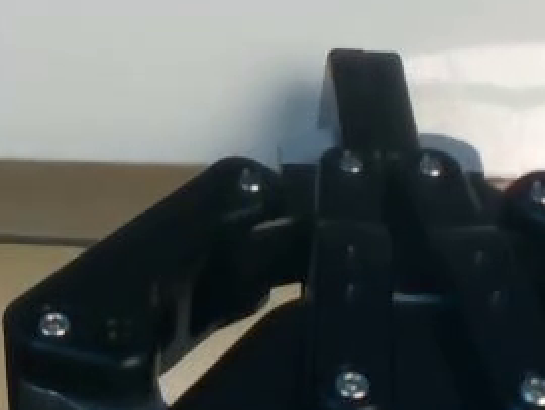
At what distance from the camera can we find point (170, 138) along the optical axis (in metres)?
0.282

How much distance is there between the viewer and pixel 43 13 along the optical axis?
0.932ft

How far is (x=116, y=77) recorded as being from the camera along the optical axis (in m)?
0.283

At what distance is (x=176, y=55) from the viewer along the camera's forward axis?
285 mm

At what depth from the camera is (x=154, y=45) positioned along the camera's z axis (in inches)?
11.21

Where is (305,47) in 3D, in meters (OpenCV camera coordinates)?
(0.008, -0.036, 0.288)

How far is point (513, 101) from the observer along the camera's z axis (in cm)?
29.3

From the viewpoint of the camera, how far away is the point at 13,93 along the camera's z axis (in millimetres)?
281

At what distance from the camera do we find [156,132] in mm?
282

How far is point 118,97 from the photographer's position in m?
0.282
